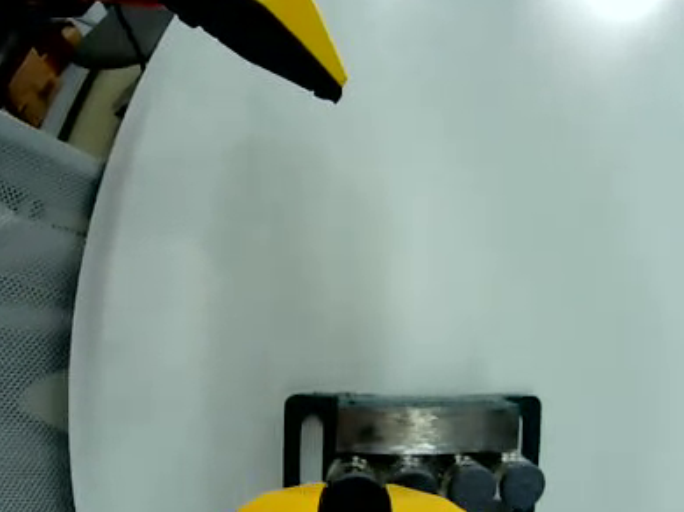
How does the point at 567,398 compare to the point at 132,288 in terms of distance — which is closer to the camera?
the point at 567,398

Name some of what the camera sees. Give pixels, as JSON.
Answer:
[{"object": "stopper", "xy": [351, 497]}]

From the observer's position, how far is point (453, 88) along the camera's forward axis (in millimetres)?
244

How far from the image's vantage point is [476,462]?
0.125 meters

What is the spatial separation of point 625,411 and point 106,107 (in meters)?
1.680

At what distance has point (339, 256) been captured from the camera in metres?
0.205

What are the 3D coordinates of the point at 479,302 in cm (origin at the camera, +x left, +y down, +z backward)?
(-7.5, 2.4, -19.3)

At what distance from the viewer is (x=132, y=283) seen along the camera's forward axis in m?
0.209

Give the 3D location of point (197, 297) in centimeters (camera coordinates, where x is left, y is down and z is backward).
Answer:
(8.4, 2.2, -20.3)

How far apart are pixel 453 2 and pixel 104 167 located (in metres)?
0.340

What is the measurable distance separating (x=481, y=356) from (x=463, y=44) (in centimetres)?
24.6

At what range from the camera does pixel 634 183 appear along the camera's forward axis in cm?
21.6

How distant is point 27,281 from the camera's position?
7.82 inches

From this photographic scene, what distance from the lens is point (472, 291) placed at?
0.640 ft

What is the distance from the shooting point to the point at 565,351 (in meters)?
0.180

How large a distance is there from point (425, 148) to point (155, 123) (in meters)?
0.200

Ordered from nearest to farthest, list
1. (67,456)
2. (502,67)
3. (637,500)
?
(637,500)
(67,456)
(502,67)

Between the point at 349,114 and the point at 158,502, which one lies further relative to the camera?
the point at 349,114
